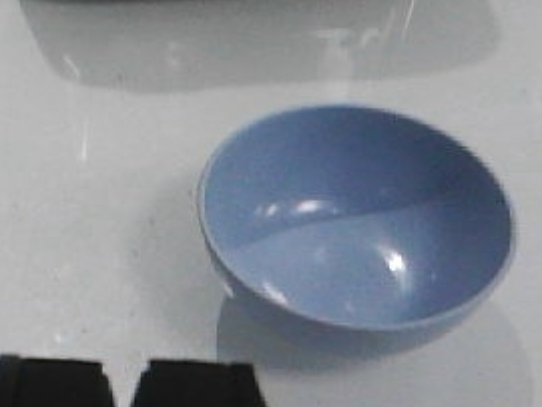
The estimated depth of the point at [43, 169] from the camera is 511 mm.
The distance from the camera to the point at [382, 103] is 567 mm.
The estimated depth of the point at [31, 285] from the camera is 458 mm.
